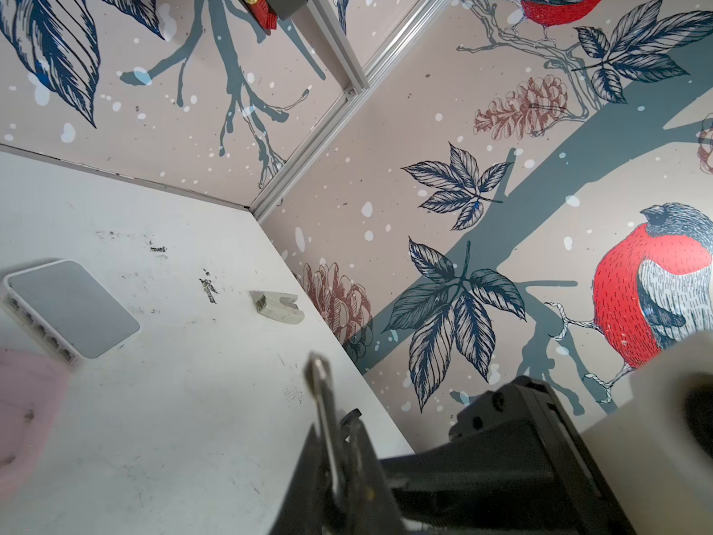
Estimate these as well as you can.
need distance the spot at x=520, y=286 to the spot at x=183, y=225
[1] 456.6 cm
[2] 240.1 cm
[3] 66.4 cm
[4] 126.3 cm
3
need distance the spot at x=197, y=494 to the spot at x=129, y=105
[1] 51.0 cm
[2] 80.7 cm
1
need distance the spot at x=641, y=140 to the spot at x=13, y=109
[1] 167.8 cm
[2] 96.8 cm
2
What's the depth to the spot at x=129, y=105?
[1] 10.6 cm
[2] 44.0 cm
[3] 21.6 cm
2
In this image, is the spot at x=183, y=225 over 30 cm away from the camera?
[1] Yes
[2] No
1
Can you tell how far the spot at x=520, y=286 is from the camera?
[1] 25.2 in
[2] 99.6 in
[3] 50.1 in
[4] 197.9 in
1
